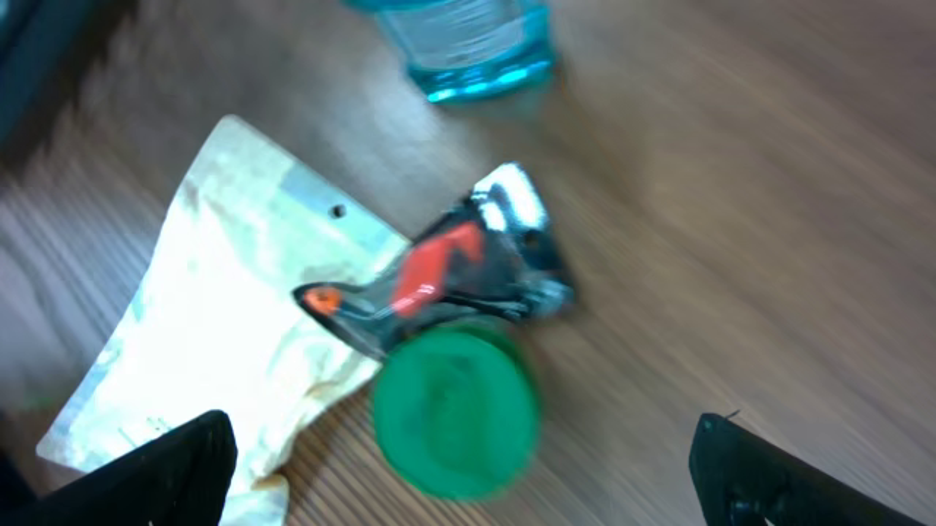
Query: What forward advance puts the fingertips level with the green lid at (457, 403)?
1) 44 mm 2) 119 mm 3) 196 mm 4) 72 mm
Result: 4) 72 mm
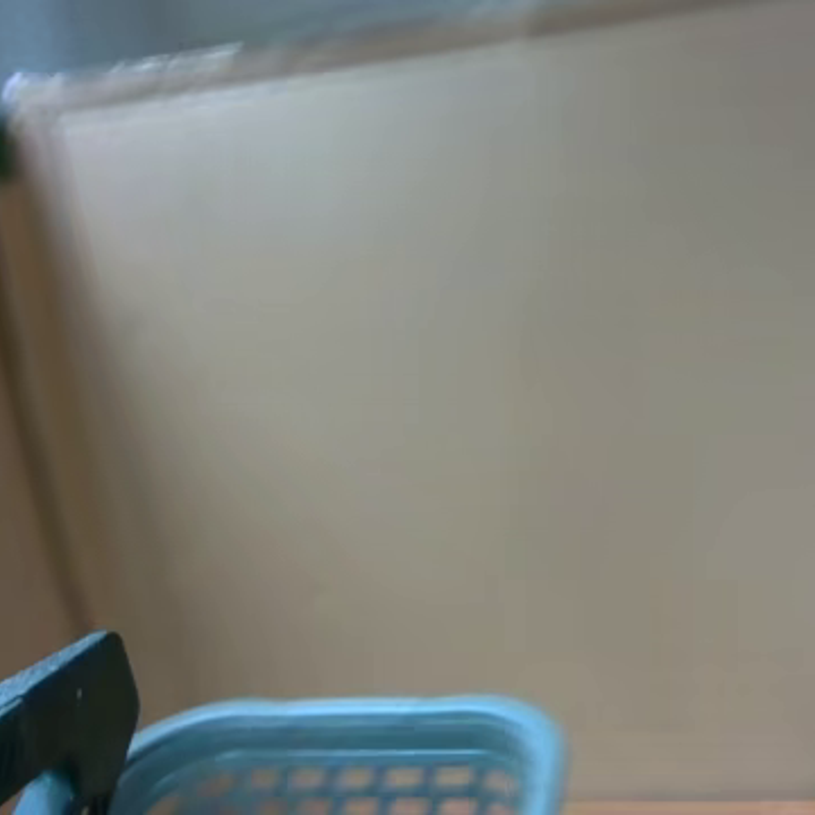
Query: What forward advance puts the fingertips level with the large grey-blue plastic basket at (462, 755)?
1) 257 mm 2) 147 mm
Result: 1) 257 mm
